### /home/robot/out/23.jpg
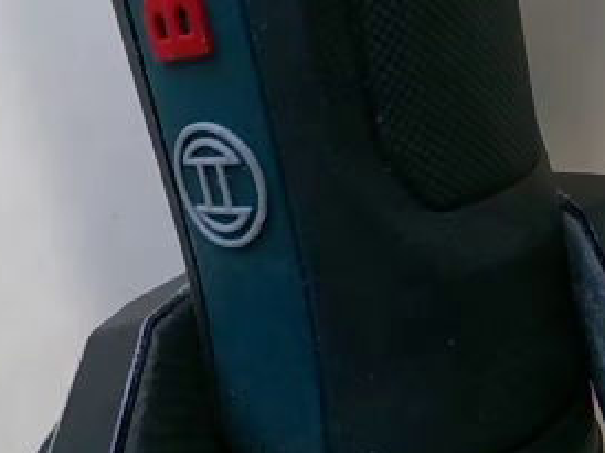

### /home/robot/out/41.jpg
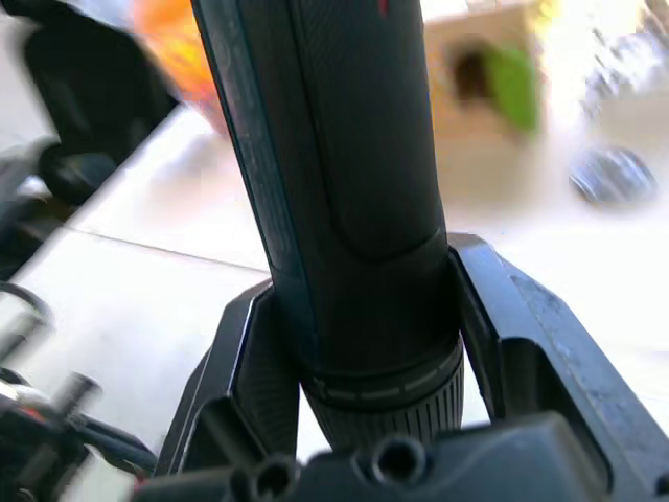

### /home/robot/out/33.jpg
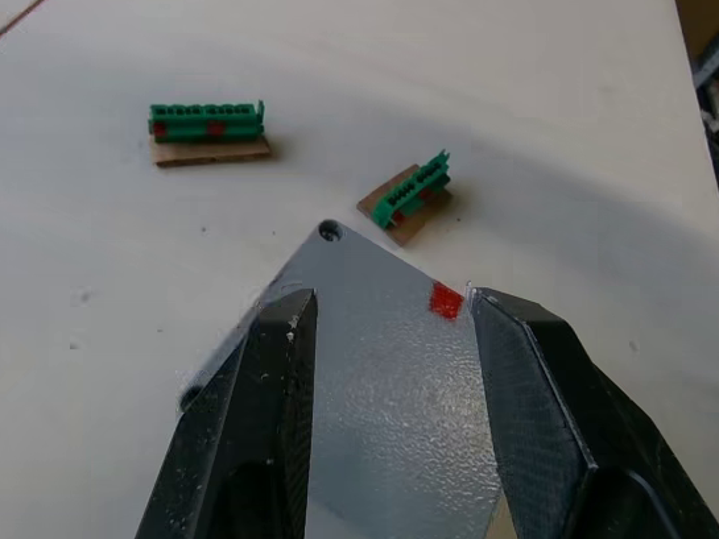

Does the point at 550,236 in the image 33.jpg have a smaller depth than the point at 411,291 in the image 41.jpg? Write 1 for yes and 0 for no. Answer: 0
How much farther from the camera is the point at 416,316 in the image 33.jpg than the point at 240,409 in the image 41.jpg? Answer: 86mm
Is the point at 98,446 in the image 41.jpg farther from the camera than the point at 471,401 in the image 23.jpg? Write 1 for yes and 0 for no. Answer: 1
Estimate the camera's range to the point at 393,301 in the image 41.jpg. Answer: 71mm
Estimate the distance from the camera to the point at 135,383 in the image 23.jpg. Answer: 75mm
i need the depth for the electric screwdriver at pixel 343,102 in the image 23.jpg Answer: 65mm
